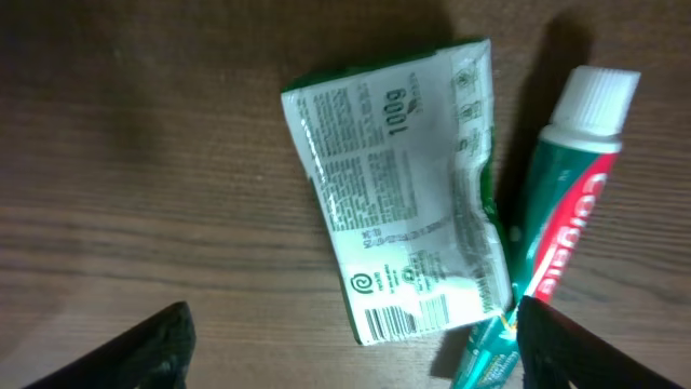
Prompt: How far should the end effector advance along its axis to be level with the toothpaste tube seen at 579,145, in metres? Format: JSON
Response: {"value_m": 0.028}

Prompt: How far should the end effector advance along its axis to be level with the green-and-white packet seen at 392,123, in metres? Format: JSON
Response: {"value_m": 0.014}

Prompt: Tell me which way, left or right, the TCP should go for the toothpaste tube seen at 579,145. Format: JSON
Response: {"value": "right"}

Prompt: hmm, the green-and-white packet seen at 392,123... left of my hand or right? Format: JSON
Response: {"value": "right"}

